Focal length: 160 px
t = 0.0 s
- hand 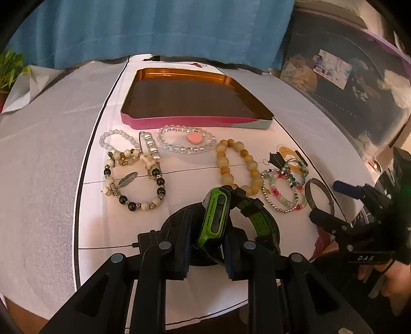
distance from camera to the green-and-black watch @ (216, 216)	0.097 meters
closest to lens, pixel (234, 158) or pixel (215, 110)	Pixel (234, 158)
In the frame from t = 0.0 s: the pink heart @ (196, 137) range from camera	0.195 meters
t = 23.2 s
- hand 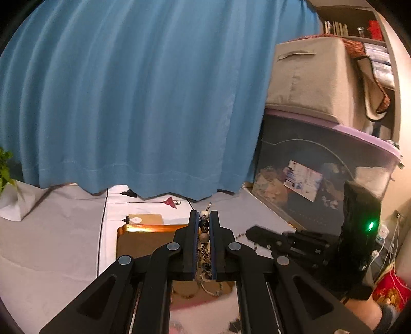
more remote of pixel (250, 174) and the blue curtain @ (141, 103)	Pixel (250, 174)
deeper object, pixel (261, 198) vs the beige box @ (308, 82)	Pixel (261, 198)
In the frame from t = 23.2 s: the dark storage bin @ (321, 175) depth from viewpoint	0.447 meters
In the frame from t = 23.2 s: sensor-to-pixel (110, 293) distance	0.047 meters
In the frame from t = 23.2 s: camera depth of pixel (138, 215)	0.475 meters
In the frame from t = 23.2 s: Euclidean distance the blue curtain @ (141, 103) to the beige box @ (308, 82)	0.568 meters
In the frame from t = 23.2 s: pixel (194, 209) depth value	0.585 meters
